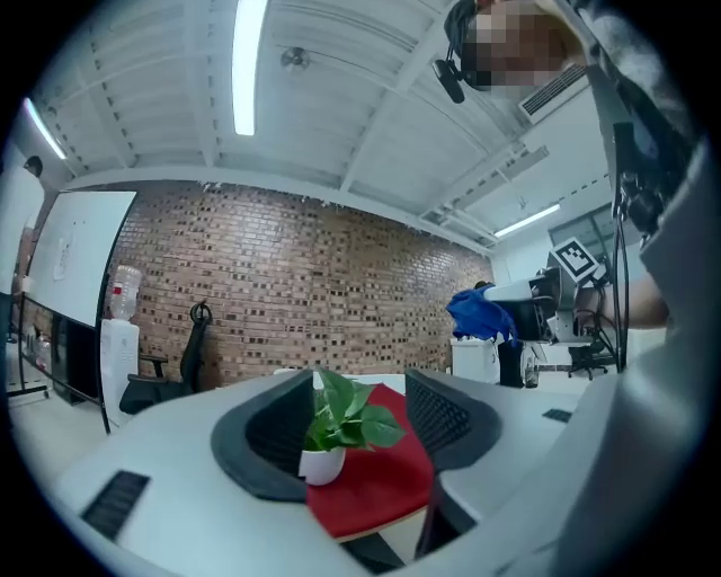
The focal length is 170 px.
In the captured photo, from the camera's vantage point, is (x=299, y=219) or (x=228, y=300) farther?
(x=299, y=219)

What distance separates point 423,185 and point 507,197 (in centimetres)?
164.7

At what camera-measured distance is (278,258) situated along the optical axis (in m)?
1.634

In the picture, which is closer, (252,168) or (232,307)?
(232,307)

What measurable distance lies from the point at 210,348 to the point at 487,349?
320.0 centimetres

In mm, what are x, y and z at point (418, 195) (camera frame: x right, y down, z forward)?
(934, -1462, 2548)

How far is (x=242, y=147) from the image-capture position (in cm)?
152.5

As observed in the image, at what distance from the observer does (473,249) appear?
10.929 feet

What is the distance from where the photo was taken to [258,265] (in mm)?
1534

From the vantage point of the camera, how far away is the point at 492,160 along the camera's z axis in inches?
59.64

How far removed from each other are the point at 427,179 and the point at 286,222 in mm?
2064

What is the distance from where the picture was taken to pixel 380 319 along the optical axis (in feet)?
6.374

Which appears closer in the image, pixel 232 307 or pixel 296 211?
pixel 232 307

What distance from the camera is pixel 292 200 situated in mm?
1852

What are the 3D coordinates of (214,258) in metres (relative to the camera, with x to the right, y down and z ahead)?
(-1.436, -0.251, 1.359)

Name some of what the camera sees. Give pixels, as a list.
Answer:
- small white flower pot (320, 463)

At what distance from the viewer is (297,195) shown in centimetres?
189.6

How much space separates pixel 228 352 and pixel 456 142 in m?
3.338
